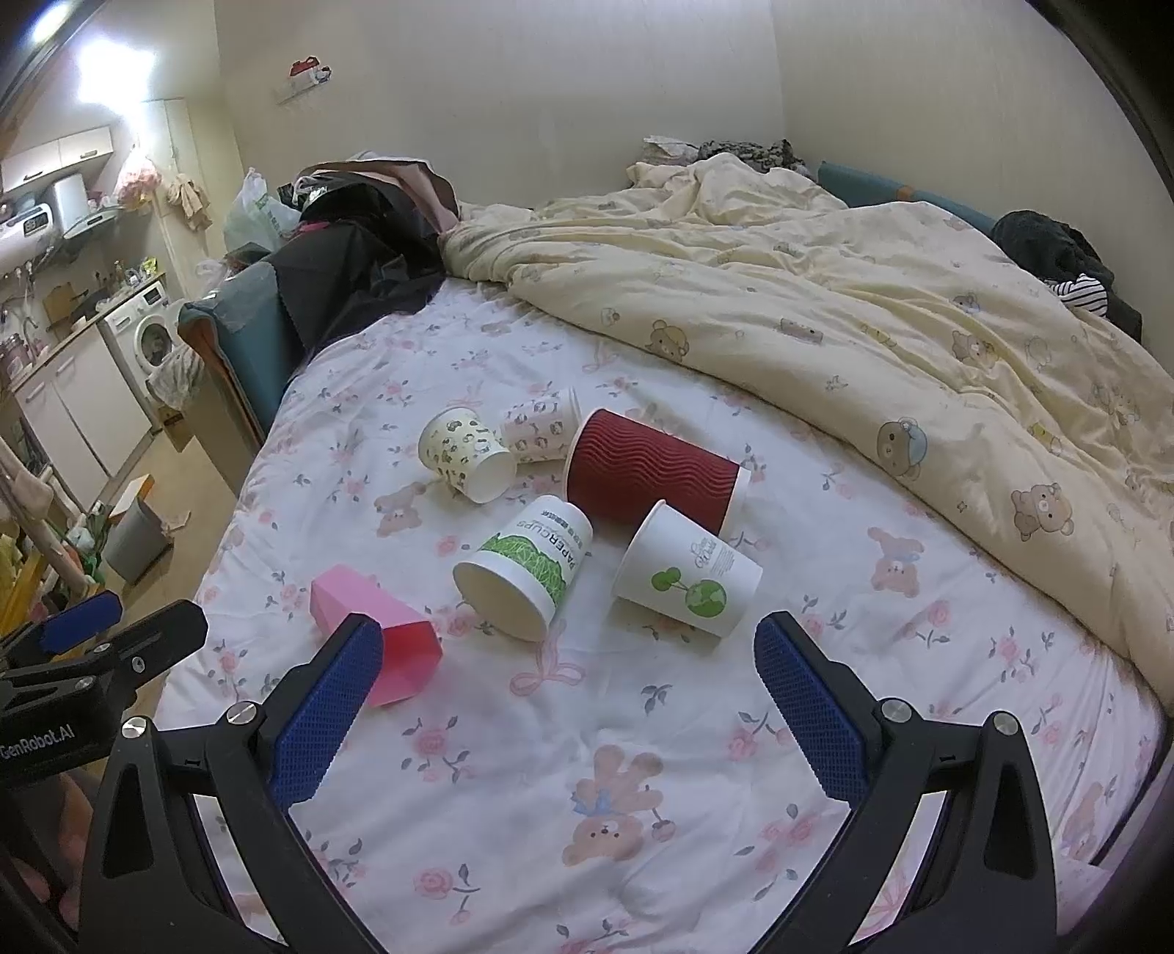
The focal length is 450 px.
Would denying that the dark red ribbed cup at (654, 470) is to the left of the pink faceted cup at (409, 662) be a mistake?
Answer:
no
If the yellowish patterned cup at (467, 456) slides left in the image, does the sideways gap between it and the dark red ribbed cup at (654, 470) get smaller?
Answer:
no
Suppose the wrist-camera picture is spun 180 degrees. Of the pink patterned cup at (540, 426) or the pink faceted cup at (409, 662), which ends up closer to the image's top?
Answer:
the pink faceted cup
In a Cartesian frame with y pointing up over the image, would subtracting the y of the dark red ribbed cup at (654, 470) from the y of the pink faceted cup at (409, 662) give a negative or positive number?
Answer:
negative
